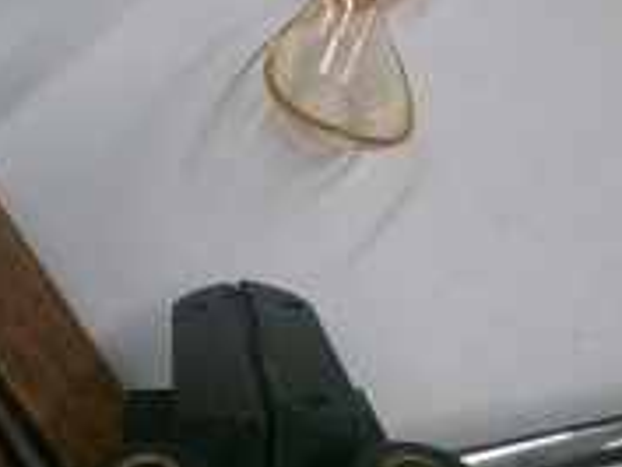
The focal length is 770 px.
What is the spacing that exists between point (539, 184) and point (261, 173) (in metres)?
0.05

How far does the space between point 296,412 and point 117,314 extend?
0.05 metres

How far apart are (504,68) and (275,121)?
49 millimetres

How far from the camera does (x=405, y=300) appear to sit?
132 millimetres

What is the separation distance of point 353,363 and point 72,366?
1.80 inches

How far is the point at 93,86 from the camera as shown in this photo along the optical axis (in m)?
0.14

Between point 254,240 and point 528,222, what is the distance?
0.163 ft

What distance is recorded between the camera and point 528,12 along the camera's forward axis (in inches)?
6.74

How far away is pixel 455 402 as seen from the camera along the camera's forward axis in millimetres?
125

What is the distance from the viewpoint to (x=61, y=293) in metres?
0.12

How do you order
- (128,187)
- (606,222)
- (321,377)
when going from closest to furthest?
1. (321,377)
2. (128,187)
3. (606,222)

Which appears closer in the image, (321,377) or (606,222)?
(321,377)

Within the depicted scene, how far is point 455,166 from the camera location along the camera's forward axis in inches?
5.80

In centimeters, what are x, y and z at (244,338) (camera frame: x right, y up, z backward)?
(-0.8, -1.2, -8.9)

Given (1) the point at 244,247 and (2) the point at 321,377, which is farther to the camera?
(1) the point at 244,247

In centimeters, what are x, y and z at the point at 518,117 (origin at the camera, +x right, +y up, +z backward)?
(3.8, 2.2, -15.7)

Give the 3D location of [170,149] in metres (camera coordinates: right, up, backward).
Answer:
(-0.025, 0.015, -0.134)

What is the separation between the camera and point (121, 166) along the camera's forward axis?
130 millimetres

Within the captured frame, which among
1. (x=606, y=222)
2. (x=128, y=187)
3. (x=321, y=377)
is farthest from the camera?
(x=606, y=222)

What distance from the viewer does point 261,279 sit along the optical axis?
0.13m

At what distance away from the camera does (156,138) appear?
13.5cm

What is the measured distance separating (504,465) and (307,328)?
0.04 meters

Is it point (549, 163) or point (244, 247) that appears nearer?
point (244, 247)
